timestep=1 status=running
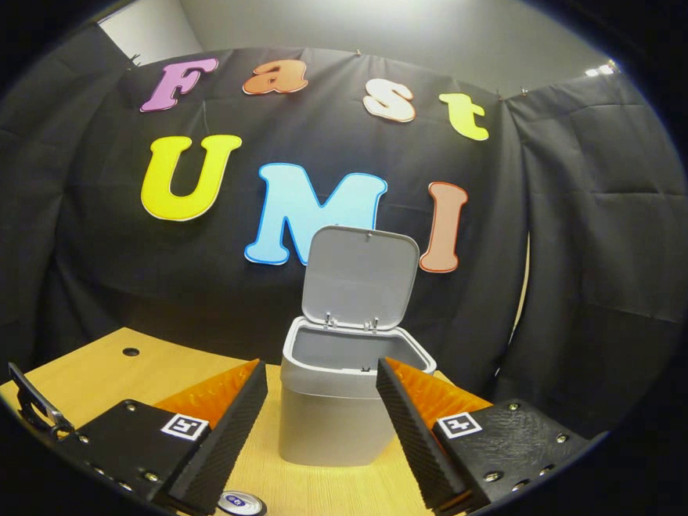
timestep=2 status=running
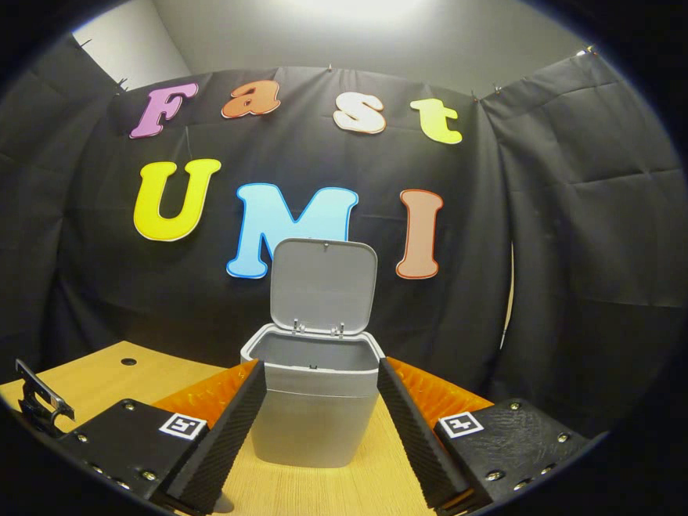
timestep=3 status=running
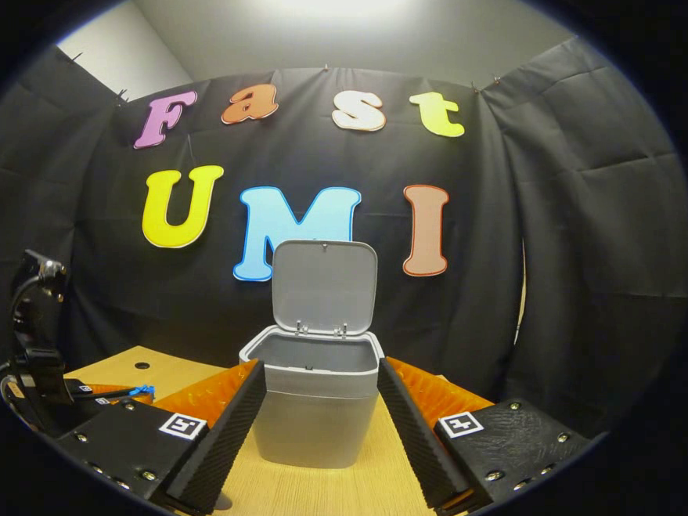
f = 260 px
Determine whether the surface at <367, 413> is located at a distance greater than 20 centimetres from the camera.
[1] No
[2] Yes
2
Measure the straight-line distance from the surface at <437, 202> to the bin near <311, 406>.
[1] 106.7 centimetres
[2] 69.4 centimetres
2
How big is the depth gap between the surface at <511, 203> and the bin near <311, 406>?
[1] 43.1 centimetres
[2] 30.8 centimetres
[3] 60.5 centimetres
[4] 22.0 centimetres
1
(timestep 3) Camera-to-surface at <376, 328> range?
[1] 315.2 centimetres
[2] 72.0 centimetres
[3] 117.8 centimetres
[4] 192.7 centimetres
2
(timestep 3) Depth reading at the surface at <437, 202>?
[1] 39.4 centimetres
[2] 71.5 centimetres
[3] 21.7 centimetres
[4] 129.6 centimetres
2
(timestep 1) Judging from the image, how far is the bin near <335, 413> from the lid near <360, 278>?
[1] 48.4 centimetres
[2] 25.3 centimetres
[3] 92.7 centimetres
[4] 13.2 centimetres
2
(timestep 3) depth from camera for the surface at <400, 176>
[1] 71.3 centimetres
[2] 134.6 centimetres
1
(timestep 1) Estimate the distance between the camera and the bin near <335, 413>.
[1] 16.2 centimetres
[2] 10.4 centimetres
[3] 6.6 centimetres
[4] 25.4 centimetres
4
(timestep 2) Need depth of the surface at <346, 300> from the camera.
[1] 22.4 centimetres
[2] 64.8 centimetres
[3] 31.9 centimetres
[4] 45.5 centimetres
4
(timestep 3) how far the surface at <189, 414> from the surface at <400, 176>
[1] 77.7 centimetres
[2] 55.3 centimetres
1
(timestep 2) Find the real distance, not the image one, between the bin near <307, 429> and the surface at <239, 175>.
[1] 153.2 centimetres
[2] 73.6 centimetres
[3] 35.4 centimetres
2
